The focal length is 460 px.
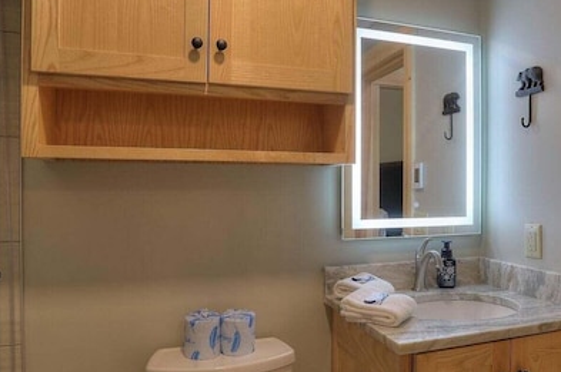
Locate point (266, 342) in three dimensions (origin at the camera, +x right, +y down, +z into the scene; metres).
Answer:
(-0.04, 0.51, 1.52)

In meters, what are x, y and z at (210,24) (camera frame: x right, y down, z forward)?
(-0.18, -0.44, 1.30)

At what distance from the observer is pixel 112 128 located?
1.47 metres

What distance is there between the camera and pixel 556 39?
1.47 metres

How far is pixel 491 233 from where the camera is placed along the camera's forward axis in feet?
5.91

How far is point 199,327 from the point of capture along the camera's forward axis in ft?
4.63

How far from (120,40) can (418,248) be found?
1247 millimetres

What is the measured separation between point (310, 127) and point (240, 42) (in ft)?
1.38

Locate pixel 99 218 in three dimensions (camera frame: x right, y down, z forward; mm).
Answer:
(-552, 102, 1512)

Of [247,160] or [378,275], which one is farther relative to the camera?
[378,275]

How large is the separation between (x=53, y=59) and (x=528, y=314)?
1.51 m

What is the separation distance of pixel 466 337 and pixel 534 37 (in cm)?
110

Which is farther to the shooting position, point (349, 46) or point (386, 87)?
point (386, 87)

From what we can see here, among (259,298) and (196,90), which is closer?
(196,90)

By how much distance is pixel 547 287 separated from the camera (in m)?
1.49

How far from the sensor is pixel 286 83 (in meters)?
1.35

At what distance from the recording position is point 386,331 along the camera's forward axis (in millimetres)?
1236

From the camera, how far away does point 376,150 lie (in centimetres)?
173

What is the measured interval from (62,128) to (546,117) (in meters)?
1.56

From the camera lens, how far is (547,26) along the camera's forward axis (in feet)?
4.95

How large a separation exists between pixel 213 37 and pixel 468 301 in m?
1.26
